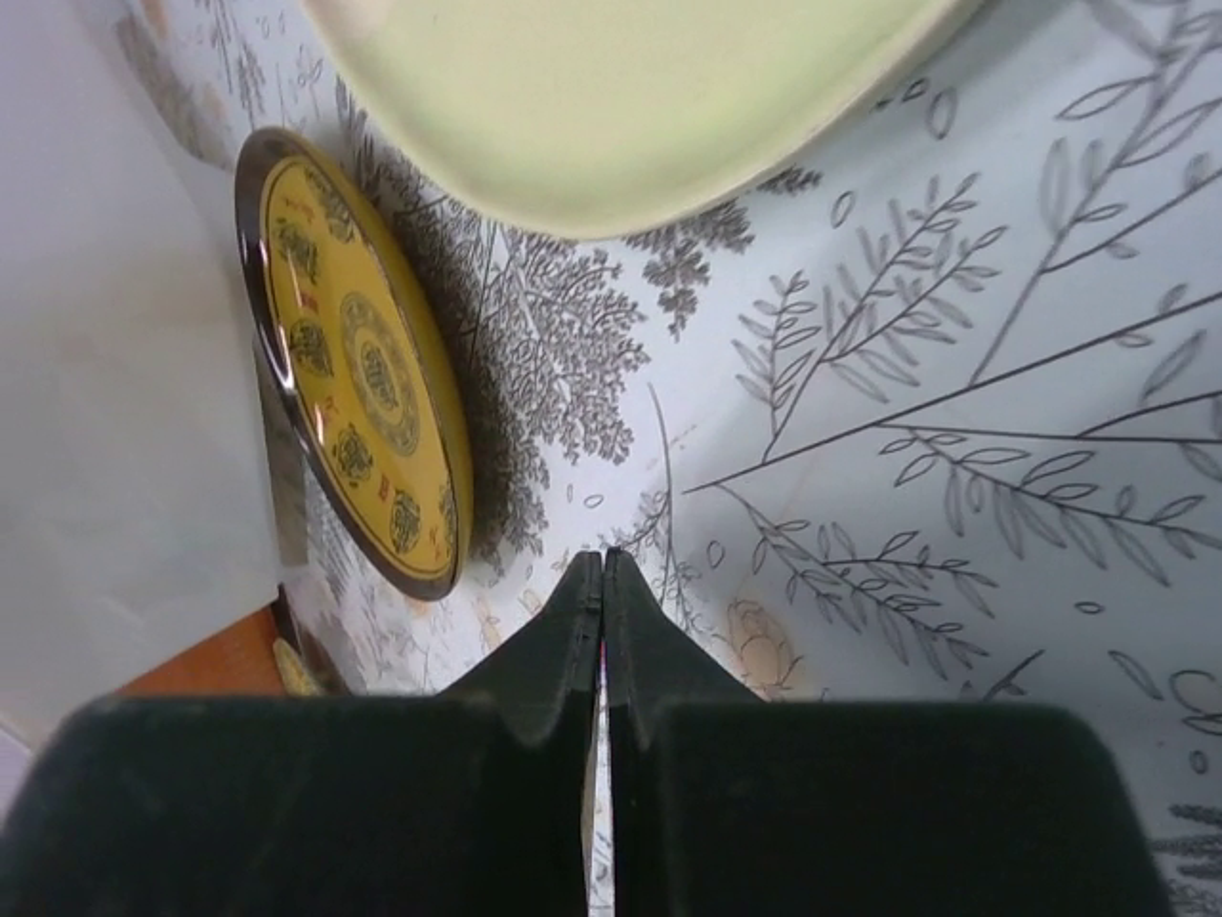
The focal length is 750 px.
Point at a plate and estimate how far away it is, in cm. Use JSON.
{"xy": [350, 339], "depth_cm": 25.4}
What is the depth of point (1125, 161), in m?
0.073
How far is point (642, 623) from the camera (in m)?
0.101
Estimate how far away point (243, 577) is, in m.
0.441
